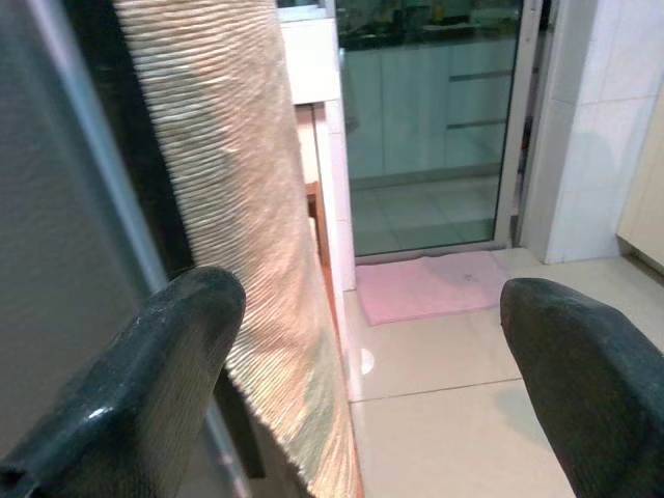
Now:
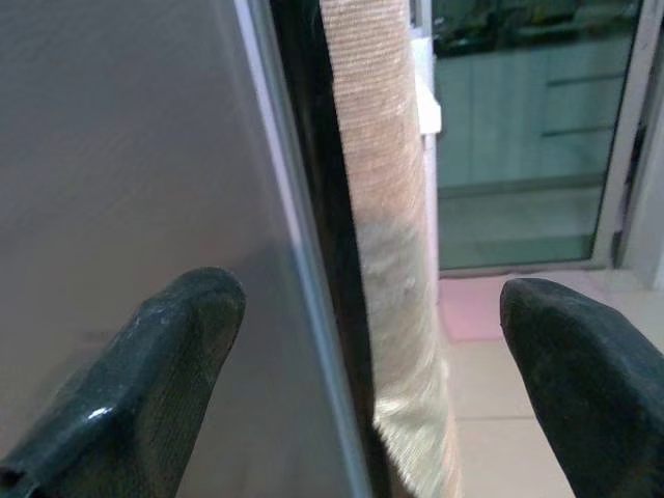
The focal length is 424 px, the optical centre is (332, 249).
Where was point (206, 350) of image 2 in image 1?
on the gripper
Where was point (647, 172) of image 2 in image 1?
[536, 160]
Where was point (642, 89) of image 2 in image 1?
[528, 84]
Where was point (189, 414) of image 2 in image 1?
on the gripper
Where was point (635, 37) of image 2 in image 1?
[519, 37]
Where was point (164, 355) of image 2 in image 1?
on the gripper
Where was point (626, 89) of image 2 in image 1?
[515, 83]
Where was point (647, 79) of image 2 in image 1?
[532, 75]
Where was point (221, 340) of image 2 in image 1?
on the gripper
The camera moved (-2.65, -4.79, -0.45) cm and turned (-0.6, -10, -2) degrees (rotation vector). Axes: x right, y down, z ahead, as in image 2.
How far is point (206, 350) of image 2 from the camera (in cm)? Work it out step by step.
Match in image 1: it moves with the camera, so can't triangulate
Depth ≈ 8.1 cm
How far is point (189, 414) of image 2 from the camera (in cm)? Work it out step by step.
Match in image 1: it moves with the camera, so can't triangulate
Depth ≈ 7.4 cm
